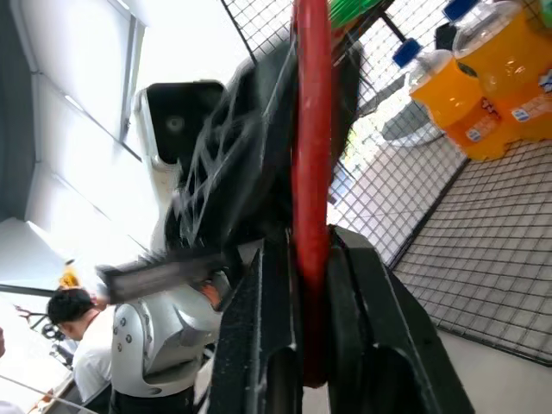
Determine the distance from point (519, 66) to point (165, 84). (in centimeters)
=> roughly 28cm
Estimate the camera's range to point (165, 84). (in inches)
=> roughly 6in
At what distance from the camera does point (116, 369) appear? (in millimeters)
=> roughly 214mm
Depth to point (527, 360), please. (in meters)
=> roughly 0.20m
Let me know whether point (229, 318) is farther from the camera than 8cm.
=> nope
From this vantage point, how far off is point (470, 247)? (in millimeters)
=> roughly 298mm
